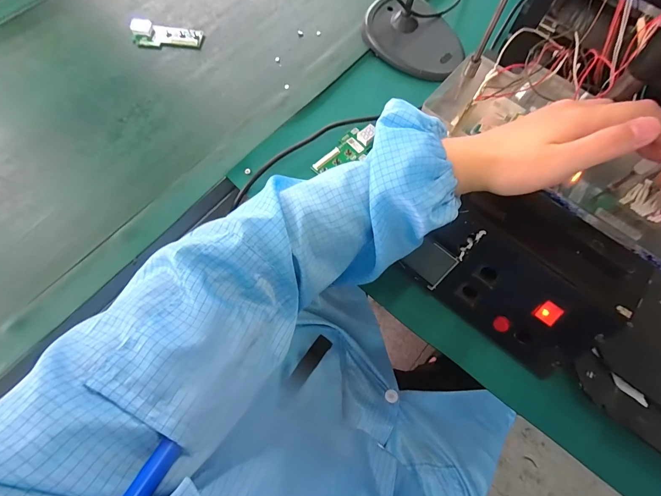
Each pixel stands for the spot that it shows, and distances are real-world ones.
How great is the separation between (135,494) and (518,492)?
3.774 ft

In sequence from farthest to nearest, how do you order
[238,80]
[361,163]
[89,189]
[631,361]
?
[238,80], [89,189], [631,361], [361,163]

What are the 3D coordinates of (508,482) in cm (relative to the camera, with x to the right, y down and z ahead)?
(52.2, 68.2, 94.6)

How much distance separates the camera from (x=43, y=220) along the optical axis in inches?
15.64

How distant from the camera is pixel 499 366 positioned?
33.1 centimetres

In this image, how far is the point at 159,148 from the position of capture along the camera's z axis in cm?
42.3

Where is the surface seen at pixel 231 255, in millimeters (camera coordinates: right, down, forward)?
(-69, 5, 234)

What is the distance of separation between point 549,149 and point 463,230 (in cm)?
11.5

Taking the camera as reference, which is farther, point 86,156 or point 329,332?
point 329,332

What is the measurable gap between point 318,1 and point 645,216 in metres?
0.547

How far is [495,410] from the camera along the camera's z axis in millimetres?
517

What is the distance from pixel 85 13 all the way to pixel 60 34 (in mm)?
51

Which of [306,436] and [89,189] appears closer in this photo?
[306,436]

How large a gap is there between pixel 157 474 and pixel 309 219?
0.169 m

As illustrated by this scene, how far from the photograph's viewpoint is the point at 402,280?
36.1 cm

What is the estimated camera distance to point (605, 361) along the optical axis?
1.034 ft

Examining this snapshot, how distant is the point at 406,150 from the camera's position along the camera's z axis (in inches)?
8.96

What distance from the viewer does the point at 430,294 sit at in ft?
1.173

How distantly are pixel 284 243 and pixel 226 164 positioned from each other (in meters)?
0.218

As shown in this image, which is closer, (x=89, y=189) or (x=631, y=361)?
(x=631, y=361)

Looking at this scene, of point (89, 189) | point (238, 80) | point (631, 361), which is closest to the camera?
point (631, 361)

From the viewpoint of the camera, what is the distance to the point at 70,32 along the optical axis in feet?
1.668

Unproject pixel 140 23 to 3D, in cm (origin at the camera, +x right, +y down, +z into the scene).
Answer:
(-28.2, -33.7, 49.9)
